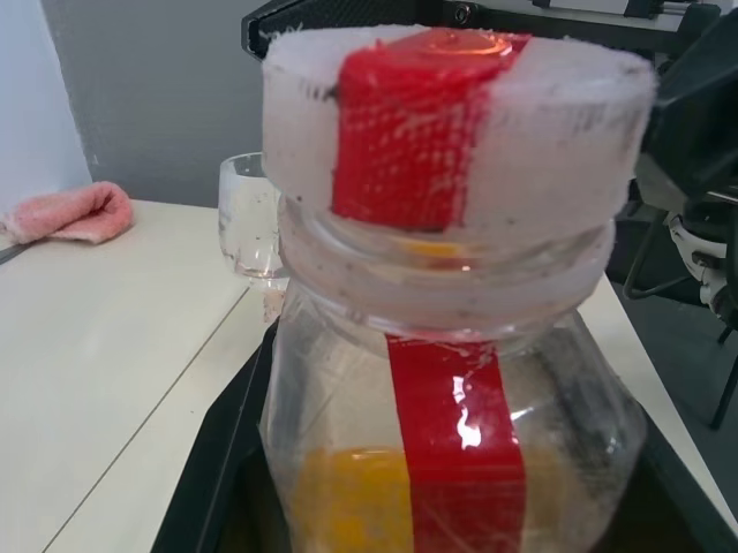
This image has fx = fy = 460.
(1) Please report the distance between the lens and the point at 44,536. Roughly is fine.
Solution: ~10 inches
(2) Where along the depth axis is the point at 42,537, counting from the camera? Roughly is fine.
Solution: ~10 inches
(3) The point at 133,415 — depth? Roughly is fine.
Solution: ~12 inches
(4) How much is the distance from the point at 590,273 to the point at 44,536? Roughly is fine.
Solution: ~12 inches
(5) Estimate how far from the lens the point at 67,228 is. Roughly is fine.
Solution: ~21 inches
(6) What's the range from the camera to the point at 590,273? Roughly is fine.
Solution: ~3 inches
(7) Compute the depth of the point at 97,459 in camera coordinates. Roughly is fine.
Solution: ~11 inches
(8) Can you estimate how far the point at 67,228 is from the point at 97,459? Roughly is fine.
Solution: ~14 inches
